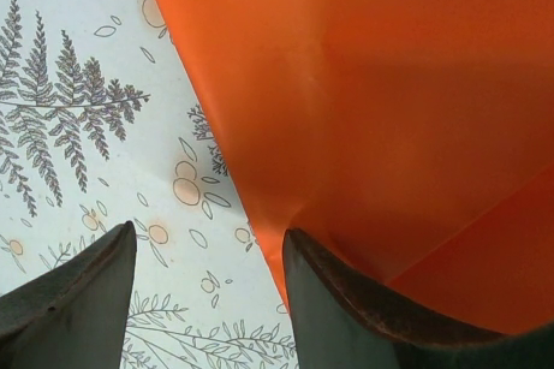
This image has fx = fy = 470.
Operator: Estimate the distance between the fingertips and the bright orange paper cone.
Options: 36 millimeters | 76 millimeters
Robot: 76 millimeters
